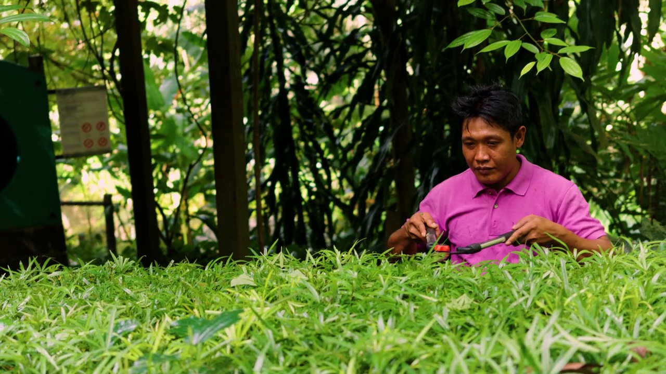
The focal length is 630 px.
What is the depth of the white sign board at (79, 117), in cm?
295.7
